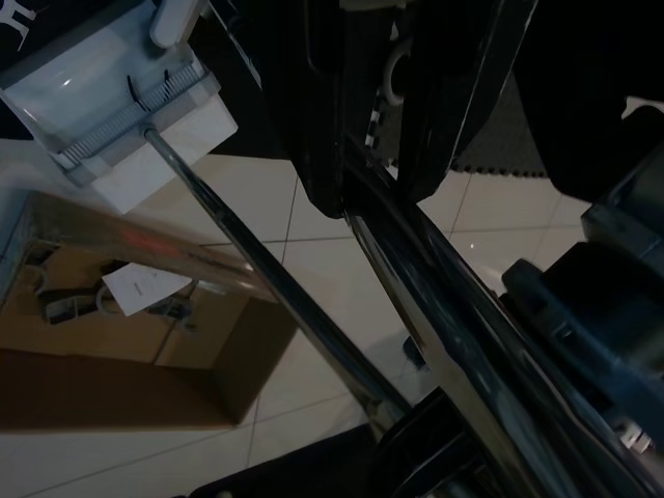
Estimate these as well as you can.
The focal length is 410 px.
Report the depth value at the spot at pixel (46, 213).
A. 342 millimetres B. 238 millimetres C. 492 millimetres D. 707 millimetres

C. 492 millimetres

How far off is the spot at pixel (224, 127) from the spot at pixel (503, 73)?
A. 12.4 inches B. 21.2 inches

B. 21.2 inches

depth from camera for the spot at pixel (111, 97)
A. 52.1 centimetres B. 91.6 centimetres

A. 52.1 centimetres

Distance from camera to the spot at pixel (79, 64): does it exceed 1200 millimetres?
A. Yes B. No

B. No

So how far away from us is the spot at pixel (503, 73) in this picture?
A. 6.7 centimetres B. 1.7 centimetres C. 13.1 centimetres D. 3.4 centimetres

A. 6.7 centimetres

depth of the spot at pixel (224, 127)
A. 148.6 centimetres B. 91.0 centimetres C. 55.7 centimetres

C. 55.7 centimetres

